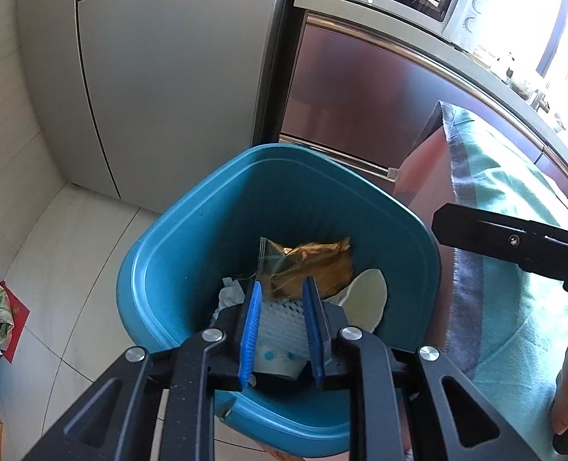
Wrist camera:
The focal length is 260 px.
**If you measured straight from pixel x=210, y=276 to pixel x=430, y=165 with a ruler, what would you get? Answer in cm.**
approx. 35.0 cm

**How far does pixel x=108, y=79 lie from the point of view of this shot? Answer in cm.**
approx. 45.5 cm

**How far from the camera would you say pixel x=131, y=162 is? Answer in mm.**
approx. 687 mm

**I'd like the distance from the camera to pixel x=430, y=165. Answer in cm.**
approx. 34.5 cm

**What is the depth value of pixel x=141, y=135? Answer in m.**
approx. 0.597 m

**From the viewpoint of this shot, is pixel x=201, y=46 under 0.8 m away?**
yes

